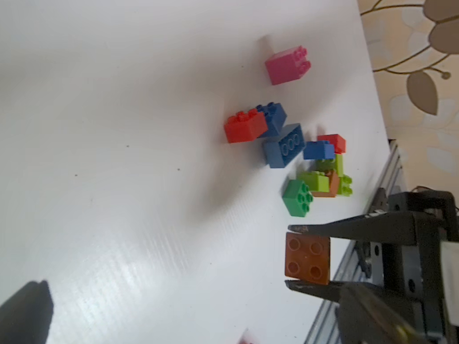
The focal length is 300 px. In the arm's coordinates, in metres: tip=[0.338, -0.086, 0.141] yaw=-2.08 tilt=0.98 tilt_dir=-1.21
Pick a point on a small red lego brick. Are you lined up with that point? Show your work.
Small red lego brick: pixel (244, 125)
Spot straight below the gripper: (53, 250)
Gap right in the picture ≈ 0.161 m
Gap up in the picture ≈ 0.096 m
Picture right, in the arm's axes = (cos(yaw), sin(yaw)) = (cos(-2.08), sin(-2.08)) = (-0.487, -0.873)
Picture up, in the arm's axes = (-sin(yaw), cos(yaw)) = (0.873, -0.487)
Move = gap right · picture right + gap up · picture up = 0.161 · (-0.487, -0.873) + 0.096 · (0.873, -0.487) = (0.005, -0.187) m
Target = tip + move = (0.338, -0.086) + (0.005, -0.187) = (0.343, -0.273) m
Length of the move = √(0.005² + (-0.187)²) = 0.187 m
Lined up (within 0.02 m)? 0.187 ≥ 0.02, so no
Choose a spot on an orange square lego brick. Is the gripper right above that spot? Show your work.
Orange square lego brick: pixel (306, 255)
Spot straight below the gripper: (53, 250)
Gap right in the picture ≈ 0.160 m
Gap up in the picture ≈ -0.012 m
Picture right, in the arm's axes = (cos(yaw), sin(yaw)) = (cos(-2.08), sin(-2.08)) = (-0.487, -0.873)
Picture up, in the arm's axes = (-sin(yaw), cos(yaw)) = (0.873, -0.487)
Move = gap right · picture right + gap up · picture up = 0.160 · (-0.487, -0.873) + (-0.012) · (0.873, -0.487) = (-0.088, -0.134) m
Target = tip + move = (0.338, -0.086) + (-0.088, -0.134) = (0.250, -0.220) m
Length of the move = √((-0.088)² + (-0.134)²) = 0.160 m
Lined up (within 0.02 m)? 0.160 ≥ 0.02, so no
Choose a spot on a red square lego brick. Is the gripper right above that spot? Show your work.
Red square lego brick: pixel (333, 138)
Spot straight below the gripper: (53, 250)
Gap right in the picture ≈ 0.378 m
Gap up in the picture ≈ 0.111 m
Picture right, in the arm's axes = (cos(yaw), sin(yaw)) = (cos(-2.08), sin(-2.08)) = (-0.487, -0.873)
Picture up, in the arm's axes = (-sin(yaw), cos(yaw)) = (0.873, -0.487)
Move = gap right · picture right + gap up · picture up = 0.378 · (-0.487, -0.873) + 0.111 · (0.873, -0.487) = (-0.087, -0.384) m
Target = tip + move = (0.338, -0.086) + (-0.087, -0.384) = (0.251, -0.470) m
Length of the move = √((-0.087)² + (-0.384)²) = 0.394 m
Lined up (within 0.02 m)? 0.394 ≥ 0.02, so no
